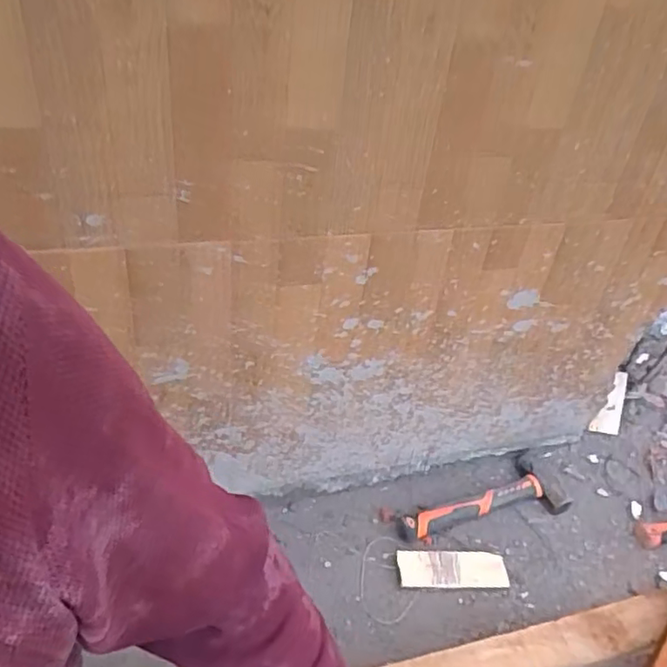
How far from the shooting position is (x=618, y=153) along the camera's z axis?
2.192 ft

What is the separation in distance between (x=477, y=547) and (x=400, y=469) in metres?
0.156

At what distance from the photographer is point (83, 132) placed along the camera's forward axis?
1.620 ft

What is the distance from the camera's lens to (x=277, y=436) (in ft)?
2.574

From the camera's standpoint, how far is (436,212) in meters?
0.641

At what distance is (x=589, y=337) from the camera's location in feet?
2.805

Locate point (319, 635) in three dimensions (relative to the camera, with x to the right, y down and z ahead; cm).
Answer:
(-1.0, 20.3, 40.1)

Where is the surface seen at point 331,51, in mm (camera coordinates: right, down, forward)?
(-2, -236, 501)

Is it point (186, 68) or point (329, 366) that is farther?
point (329, 366)

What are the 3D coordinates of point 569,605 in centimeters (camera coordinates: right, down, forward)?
(32.5, 37.4, 82.0)

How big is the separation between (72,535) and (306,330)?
0.505 m

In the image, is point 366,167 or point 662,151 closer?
point 366,167

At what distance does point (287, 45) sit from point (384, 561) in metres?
0.674

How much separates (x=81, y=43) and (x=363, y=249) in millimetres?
321

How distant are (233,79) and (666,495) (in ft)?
3.045

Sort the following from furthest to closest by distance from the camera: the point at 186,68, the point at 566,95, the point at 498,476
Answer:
the point at 498,476, the point at 566,95, the point at 186,68

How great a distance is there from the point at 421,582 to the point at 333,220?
1.694ft

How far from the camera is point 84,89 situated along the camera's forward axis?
0.474 metres

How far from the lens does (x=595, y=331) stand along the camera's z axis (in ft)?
2.784

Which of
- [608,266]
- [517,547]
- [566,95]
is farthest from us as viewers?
[517,547]

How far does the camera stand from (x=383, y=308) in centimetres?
70.3

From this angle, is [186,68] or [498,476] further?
[498,476]

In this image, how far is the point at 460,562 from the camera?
0.850 m
